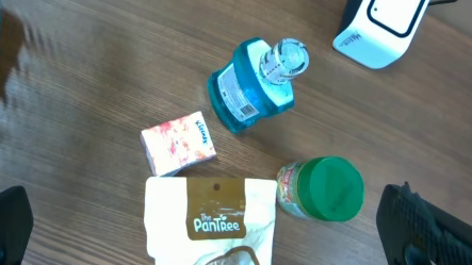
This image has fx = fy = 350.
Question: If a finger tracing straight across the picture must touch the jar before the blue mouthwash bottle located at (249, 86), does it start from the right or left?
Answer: right

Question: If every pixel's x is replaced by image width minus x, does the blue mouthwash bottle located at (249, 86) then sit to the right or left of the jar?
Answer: right

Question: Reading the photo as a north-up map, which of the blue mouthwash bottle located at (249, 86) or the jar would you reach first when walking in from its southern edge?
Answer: the jar

